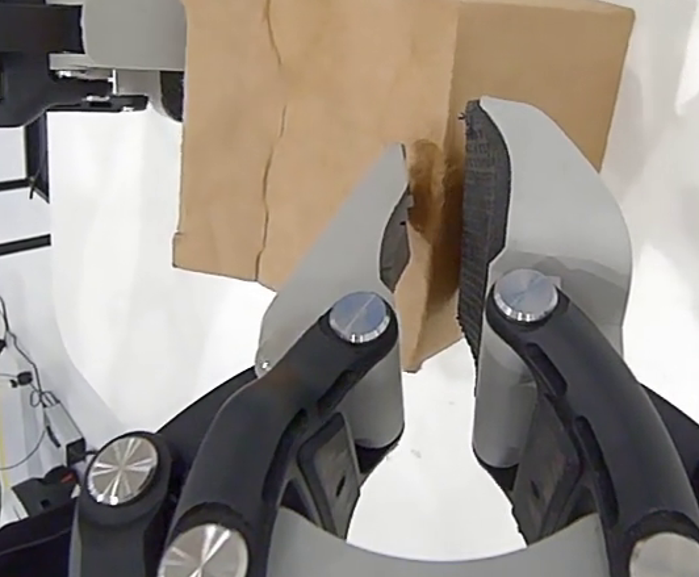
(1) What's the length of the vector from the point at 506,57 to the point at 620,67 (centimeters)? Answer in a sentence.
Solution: As the crow flies, the point at 506,57 to the point at 620,67 is 6cm.
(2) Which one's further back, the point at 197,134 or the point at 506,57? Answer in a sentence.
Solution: Between the point at 197,134 and the point at 506,57, the object deeper in the scene is the point at 197,134.
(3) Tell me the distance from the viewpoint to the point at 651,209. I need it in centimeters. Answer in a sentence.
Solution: The estimated depth of the point at 651,209 from the camera is 17cm.
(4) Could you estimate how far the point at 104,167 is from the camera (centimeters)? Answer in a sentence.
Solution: The point at 104,167 has a depth from the camera of 47cm.
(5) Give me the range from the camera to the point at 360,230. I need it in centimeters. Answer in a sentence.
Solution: The range from the camera to the point at 360,230 is 11cm.
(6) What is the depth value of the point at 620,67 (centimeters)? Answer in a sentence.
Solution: In camera coordinates, the point at 620,67 has a depth of 16cm.
